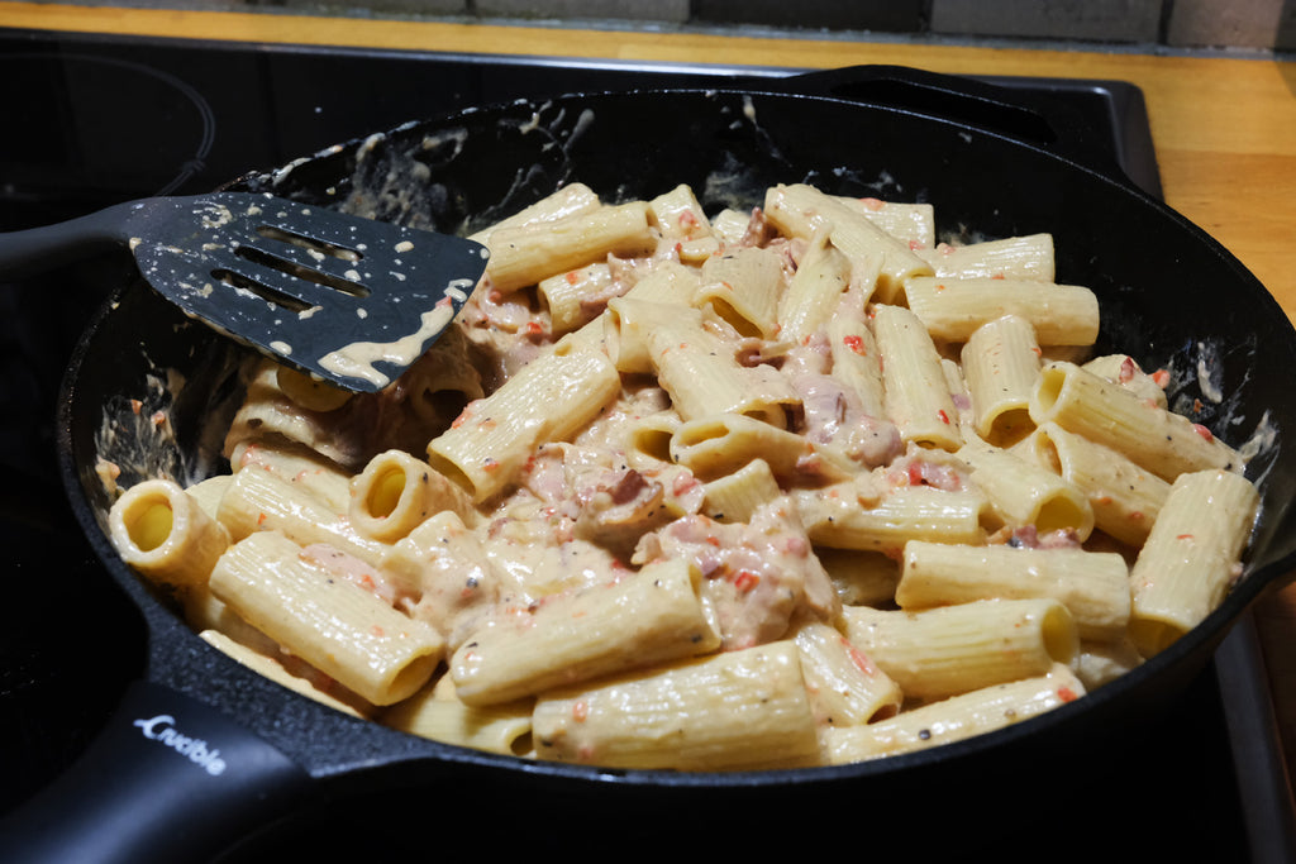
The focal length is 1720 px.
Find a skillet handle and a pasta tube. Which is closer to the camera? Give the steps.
Skillet handle: at (972, 109), depth ≈ 46.9 cm
Pasta tube: at (689, 715), depth ≈ 32.4 cm
Comparison: 32.4 < 46.9
Closer to the camera: pasta tube
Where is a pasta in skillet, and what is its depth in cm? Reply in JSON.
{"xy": [716, 495], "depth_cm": 36.1}
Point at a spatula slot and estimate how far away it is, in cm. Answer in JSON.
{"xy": [303, 271], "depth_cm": 41.0}
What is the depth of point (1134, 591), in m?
0.358
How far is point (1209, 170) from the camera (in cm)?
51.6
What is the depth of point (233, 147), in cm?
50.8
